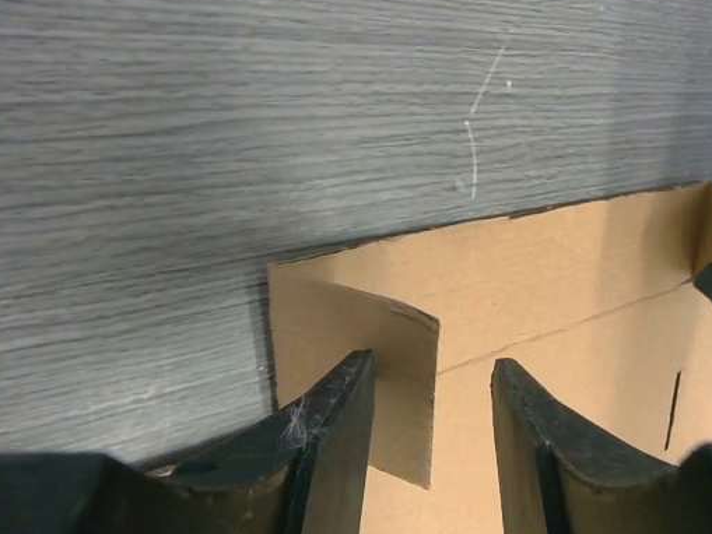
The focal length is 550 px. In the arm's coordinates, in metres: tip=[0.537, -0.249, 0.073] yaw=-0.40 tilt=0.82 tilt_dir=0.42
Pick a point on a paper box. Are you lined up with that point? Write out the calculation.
Paper box: at (579, 291)
Going straight down, the gripper lands at: (427, 356)
Offset right in the picture ~ 0.124 m
Offset up in the picture ~ -0.017 m (measured in the arm's xy plane; from this camera angle, the point appears above the landing spot)
Picture right, in the arm's axes = (cos(yaw), sin(yaw)) = (cos(-0.40), sin(-0.40)) = (0.921, -0.389)
Picture up, in the arm's axes = (-sin(yaw), cos(yaw)) = (0.389, 0.921)
Move = offset right * picture right + offset up * picture up = 0.124 * (0.921, -0.389) + (-0.017) * (0.389, 0.921) = (0.108, -0.064) m
Goal = tip + move = (0.537, -0.249) + (0.108, -0.064) = (0.645, -0.313) m
Distance to move = sqrt(0.108**2 + (-0.064)**2) = 0.126 m
Lined up (within 0.02 m)? 0.126 >= 0.02, so no
